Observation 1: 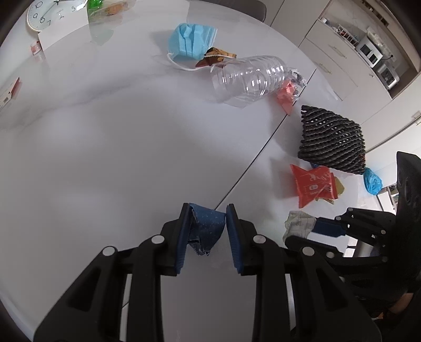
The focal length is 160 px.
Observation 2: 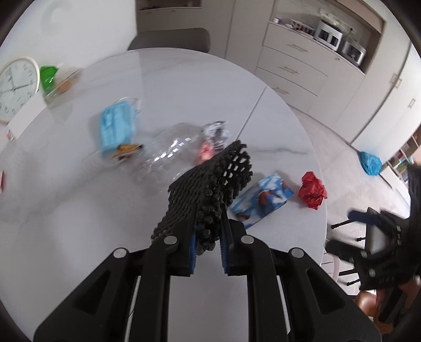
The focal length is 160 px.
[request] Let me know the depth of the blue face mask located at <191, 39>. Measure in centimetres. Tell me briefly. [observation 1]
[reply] Around 20.6 centimeters.
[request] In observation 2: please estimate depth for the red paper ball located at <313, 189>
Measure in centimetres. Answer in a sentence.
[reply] The depth is 21.9 centimeters.
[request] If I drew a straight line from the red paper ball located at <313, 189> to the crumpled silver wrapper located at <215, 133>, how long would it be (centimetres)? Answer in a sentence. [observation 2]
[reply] My estimate is 18.2 centimeters.
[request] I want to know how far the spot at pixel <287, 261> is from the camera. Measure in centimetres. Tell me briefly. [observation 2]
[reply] 6.2 centimeters or so.
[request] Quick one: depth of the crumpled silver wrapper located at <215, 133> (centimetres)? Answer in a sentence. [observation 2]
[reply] It's roughly 24.6 centimeters from the lens.
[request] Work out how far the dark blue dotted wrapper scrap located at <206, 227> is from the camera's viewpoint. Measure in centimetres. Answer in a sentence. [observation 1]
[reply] The depth is 10.8 centimeters.
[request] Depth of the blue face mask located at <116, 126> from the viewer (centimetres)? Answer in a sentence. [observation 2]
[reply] I'd say 26.2 centimeters.
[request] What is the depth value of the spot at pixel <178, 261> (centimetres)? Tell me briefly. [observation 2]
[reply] Looks like 6.4 centimeters.
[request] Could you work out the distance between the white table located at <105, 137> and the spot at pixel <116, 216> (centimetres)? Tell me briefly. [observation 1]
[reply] Looks like 8.6 centimeters.
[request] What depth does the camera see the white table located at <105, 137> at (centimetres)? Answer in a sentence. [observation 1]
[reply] It's roughly 14.8 centimeters from the lens.
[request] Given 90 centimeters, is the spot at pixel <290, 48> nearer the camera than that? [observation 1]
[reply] yes
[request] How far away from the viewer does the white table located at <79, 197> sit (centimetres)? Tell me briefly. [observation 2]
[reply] Looks like 21.1 centimeters.
